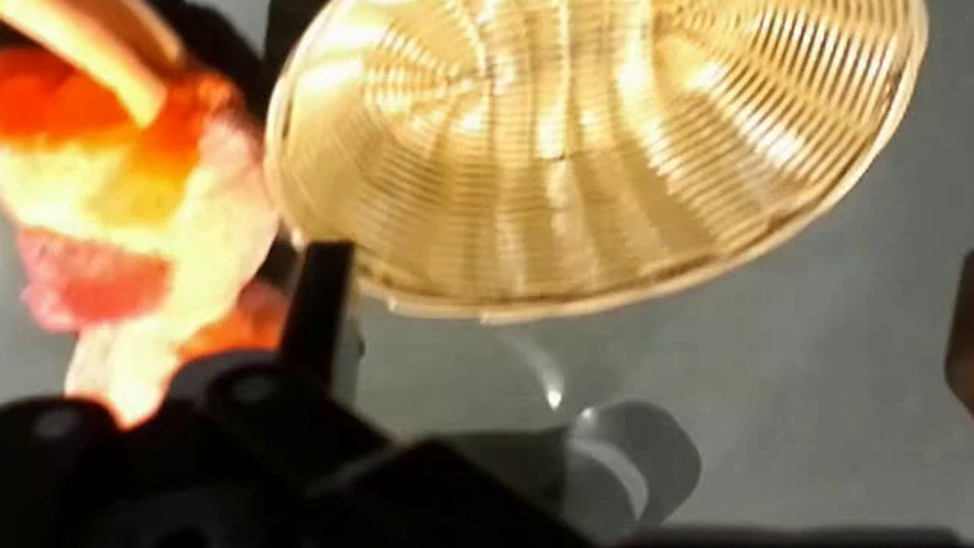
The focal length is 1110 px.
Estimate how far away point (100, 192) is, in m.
0.322
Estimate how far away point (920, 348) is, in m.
0.536
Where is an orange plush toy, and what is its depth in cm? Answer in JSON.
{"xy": [108, 135], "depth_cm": 31.7}
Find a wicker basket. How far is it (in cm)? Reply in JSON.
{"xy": [593, 93], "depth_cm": 41.6}
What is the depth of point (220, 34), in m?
0.375
